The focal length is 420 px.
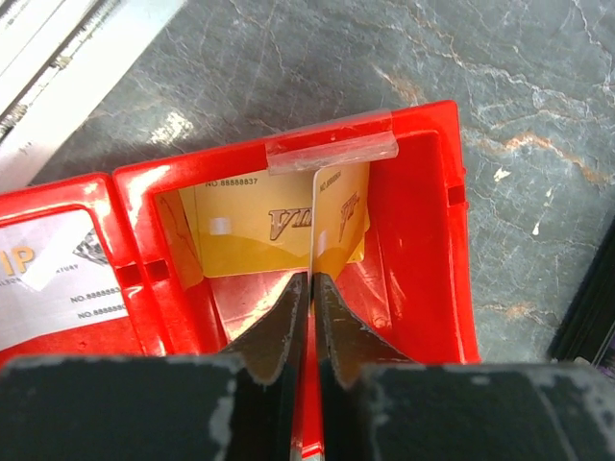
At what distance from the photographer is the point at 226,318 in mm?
229

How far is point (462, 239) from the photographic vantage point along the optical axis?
162mm

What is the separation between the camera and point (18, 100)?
0.20 metres

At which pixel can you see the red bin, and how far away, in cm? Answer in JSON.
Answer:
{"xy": [427, 240], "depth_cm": 17.8}

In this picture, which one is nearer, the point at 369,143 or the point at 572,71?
the point at 369,143

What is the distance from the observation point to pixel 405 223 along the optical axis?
7.61 inches

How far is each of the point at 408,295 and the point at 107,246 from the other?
0.14 meters

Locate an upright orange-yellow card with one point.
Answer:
(341,217)

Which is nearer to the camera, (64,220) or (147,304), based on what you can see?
(147,304)

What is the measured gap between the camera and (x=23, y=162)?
208 millimetres

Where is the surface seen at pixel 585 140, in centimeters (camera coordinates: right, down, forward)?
(17.2, -5.5, 25.1)

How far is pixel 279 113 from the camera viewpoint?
211 millimetres

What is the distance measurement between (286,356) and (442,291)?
11.6cm

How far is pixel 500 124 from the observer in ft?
0.78

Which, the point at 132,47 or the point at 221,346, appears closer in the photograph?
the point at 132,47

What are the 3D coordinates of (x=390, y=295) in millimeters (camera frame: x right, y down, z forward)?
(48, 38, 240)

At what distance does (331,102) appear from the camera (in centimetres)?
21.5

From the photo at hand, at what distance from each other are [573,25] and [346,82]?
13.7 cm

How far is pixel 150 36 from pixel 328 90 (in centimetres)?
8.9
